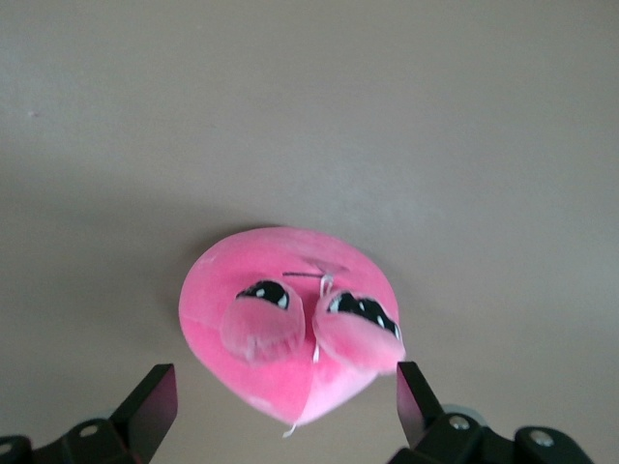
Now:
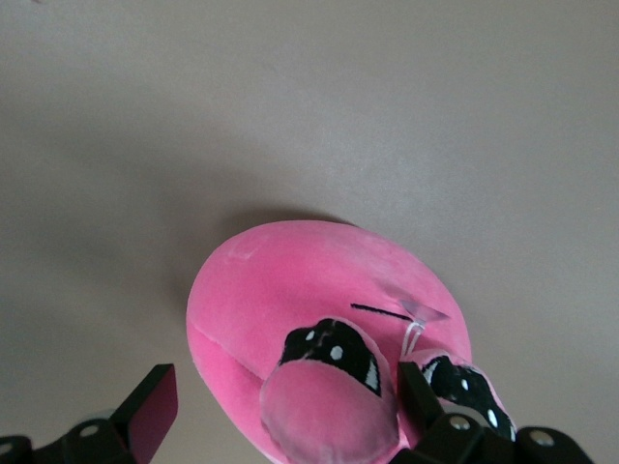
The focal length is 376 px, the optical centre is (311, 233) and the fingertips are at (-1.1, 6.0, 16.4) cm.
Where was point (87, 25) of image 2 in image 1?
[73, 124]
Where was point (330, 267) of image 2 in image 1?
[267, 253]
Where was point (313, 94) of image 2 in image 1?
[248, 138]
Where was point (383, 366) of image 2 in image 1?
[293, 297]
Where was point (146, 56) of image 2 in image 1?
[120, 137]
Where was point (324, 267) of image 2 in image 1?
[263, 254]
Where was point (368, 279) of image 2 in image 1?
[294, 256]
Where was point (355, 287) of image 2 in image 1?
[285, 262]
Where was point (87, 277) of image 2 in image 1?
[100, 310]
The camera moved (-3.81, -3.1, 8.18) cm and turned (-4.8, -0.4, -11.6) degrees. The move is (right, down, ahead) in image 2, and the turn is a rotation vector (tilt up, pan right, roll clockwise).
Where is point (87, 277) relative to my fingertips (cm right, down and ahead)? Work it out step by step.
Match in image 1: (100, 310)
Lens distortion: small
With the camera's turn undone = (100, 310) rotated by (4.8, 0.4, 11.6) degrees = (97, 235)
Parallax in y = 235 - 277 = -42 px
Pixels from centre = 235 - 233 = 2 px
Depth = (focal length × move down - pixels from centre × move ahead) / parallax = (376 × (-3.1) - 2 × 8.18) / (-42) = (-1165.6 - 16.36) / (-42) = -1181.96 / (-42) = 28.1 cm
Right of the camera ≈ -17.0 cm
Down from the camera ≈ 3.4 cm
From the fingertips = (right, down, depth) - fingertips = (-17.0, 3.4, 28.1) - (-1.1, 6.0, 16.4) = (-15.9, -2.6, 11.7) cm
If I closed now, would that point be between the fingertips? no
